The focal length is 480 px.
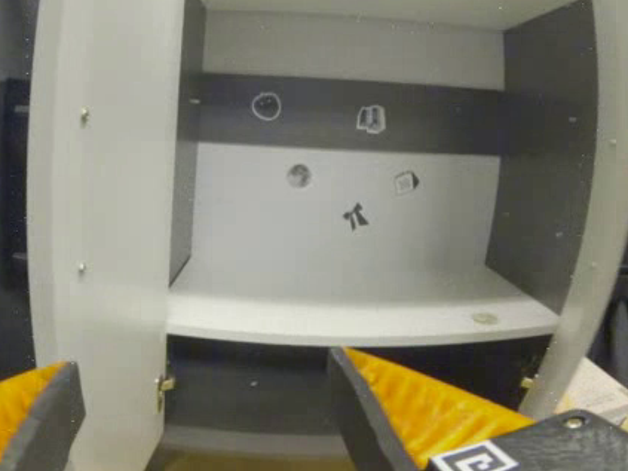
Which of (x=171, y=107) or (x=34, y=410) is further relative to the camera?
(x=171, y=107)

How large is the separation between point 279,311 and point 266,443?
222 mm

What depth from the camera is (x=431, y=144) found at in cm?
76.8

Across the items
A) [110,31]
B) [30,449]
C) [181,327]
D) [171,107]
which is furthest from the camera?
[181,327]

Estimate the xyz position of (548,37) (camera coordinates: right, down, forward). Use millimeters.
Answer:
(359, -284, 575)

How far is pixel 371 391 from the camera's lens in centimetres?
14.5

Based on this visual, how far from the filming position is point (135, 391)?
41.7cm

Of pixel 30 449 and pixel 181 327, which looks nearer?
pixel 30 449

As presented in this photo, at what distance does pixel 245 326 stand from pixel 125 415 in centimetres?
18.5

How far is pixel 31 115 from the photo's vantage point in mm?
199

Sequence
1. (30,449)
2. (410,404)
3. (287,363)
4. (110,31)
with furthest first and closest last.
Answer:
(287,363)
(110,31)
(410,404)
(30,449)

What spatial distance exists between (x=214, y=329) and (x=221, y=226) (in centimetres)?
31.7

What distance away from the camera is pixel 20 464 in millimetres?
91

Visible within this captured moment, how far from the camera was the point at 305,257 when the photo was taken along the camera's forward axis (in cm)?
81.7

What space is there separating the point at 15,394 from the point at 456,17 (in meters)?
0.76

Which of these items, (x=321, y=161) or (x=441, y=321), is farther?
(x=321, y=161)

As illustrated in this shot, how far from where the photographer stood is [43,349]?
23.2 centimetres

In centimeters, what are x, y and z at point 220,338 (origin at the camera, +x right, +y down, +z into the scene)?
(-9.7, 13.3, 51.7)

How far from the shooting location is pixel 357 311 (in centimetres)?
61.3

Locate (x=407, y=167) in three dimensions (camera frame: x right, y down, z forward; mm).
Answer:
(158, -121, 777)

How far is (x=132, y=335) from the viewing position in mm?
388

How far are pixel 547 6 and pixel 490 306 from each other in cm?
46.4

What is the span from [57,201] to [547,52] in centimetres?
65.9
